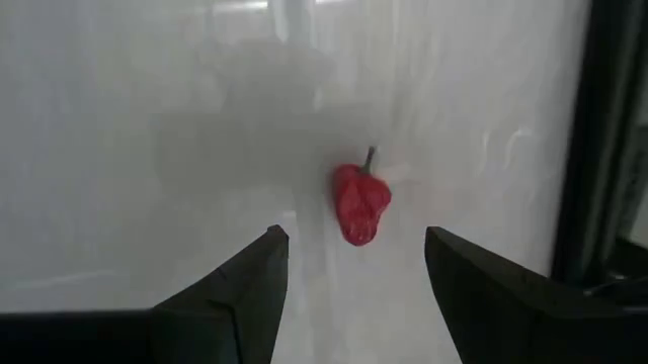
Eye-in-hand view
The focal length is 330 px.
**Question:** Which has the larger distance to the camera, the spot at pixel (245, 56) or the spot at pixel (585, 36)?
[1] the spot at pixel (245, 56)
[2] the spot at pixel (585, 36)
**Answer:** [2] the spot at pixel (585, 36)

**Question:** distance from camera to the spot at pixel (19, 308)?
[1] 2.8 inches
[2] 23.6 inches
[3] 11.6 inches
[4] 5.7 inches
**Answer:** [4] 5.7 inches

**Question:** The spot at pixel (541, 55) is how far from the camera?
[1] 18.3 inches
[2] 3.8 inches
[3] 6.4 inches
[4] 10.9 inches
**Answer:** [3] 6.4 inches

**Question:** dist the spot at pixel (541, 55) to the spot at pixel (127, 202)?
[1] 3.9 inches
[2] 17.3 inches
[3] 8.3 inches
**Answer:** [3] 8.3 inches

